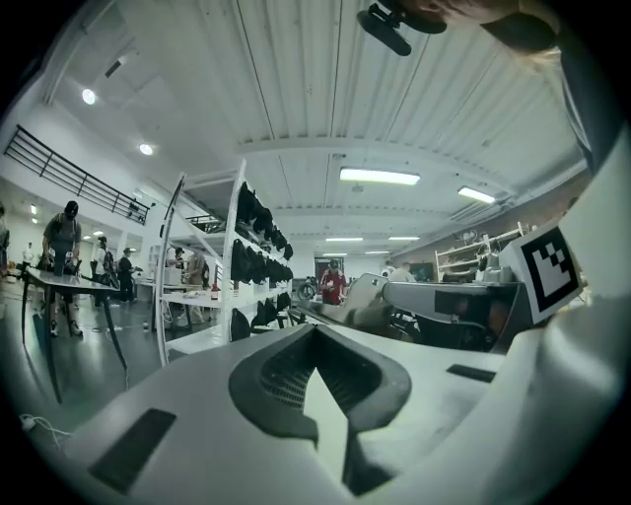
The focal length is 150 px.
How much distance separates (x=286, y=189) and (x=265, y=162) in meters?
0.821

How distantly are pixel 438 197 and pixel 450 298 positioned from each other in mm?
4129

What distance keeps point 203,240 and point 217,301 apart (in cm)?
39.2

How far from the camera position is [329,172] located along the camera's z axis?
234.1 cm

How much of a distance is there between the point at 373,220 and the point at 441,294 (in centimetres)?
426.2

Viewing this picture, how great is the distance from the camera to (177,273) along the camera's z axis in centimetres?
191.5

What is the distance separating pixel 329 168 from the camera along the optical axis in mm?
2241

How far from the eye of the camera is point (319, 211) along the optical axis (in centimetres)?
360.8

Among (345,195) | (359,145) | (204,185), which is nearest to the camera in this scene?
(204,185)

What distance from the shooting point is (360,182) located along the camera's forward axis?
2606mm

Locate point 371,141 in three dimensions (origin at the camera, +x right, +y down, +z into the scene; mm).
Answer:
(746, -1458, 1633)

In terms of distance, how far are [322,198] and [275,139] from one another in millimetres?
1758

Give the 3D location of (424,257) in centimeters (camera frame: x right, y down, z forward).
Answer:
(365.2, 20.2, 430.5)

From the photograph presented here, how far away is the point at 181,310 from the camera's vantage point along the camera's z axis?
2563 millimetres

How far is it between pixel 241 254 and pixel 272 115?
1630 millimetres

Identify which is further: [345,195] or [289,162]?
[345,195]

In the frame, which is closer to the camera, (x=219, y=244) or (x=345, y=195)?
(x=219, y=244)

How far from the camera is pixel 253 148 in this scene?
1612mm

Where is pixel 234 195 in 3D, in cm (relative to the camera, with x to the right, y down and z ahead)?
(-50.7, -35.4, 84.1)

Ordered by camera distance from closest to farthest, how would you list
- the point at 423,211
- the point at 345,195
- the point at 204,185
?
1. the point at 204,185
2. the point at 345,195
3. the point at 423,211

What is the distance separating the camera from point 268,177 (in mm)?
2401

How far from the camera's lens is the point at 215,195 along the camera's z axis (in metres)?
1.085

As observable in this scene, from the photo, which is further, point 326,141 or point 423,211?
point 423,211
